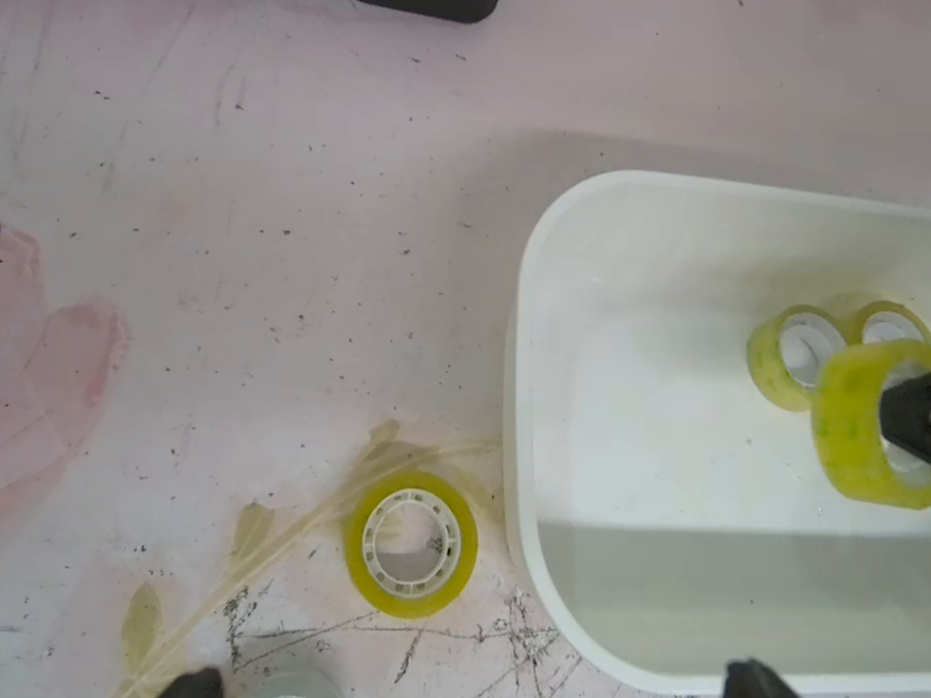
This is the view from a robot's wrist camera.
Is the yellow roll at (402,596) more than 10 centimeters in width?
No.
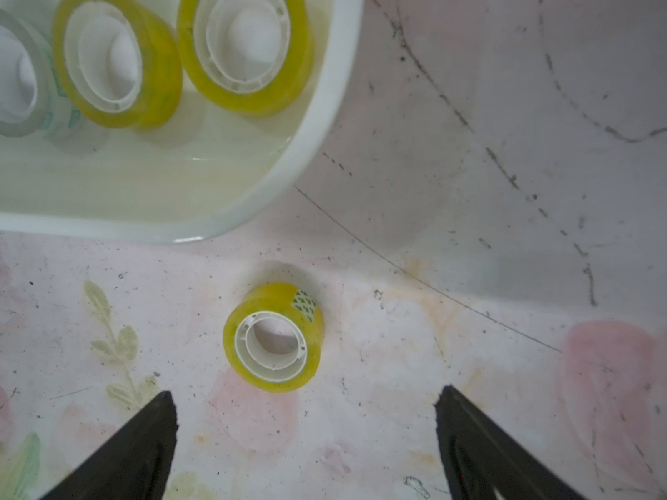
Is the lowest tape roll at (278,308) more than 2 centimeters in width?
Yes.
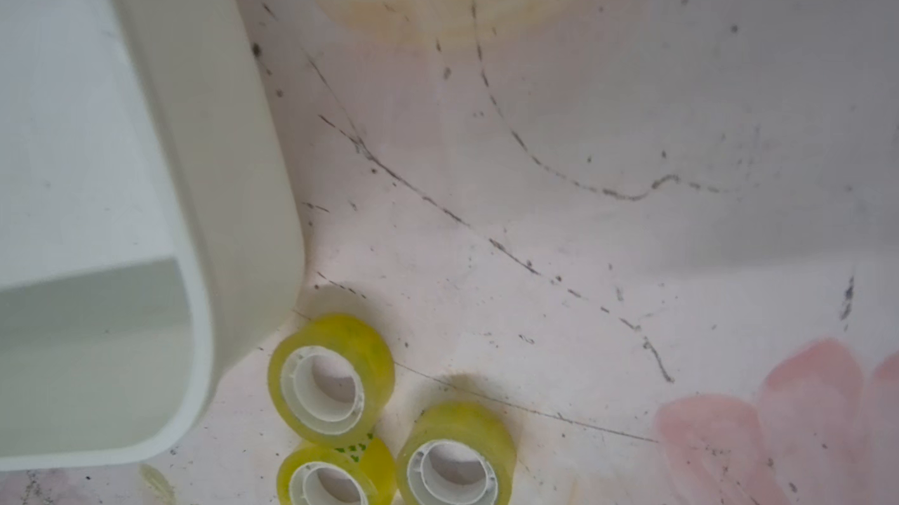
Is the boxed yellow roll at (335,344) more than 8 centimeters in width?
No.
